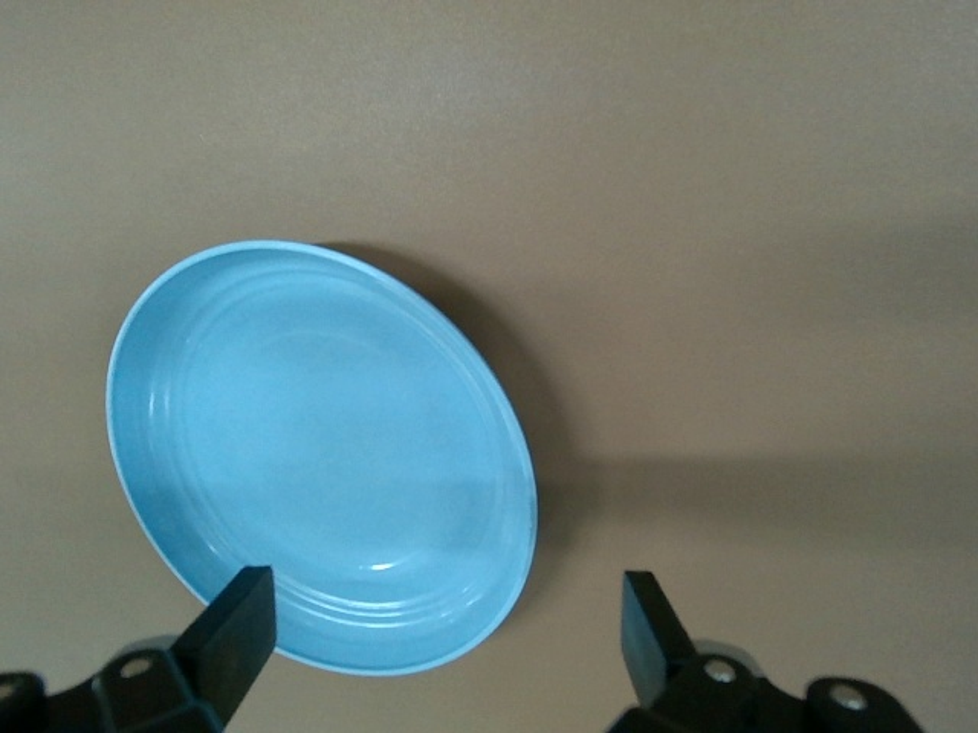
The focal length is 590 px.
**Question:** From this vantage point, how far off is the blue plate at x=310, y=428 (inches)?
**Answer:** The blue plate at x=310, y=428 has a depth from the camera of 10.6 inches.

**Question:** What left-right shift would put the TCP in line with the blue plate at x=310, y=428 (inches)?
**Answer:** The sideways correction needed to align the end effector with the blue plate at x=310, y=428 is 2.8 inches to the left.

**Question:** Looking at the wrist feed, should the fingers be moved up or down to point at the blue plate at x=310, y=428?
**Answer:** To point right at the blue plate at x=310, y=428, the image-frame shift for the gripper is up.

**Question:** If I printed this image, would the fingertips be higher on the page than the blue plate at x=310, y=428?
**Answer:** No.

